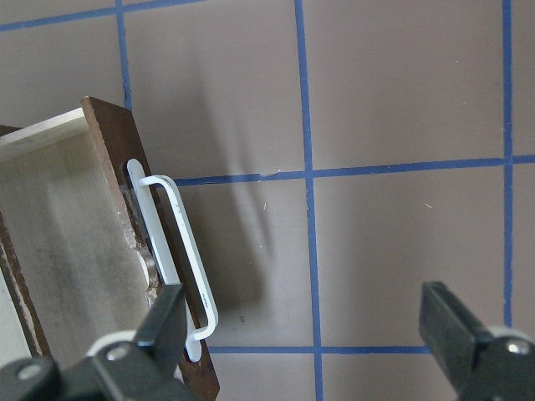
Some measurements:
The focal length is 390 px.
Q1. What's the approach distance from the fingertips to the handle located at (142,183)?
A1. 212 millimetres.

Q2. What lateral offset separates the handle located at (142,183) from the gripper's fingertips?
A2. 140 millimetres to the left.

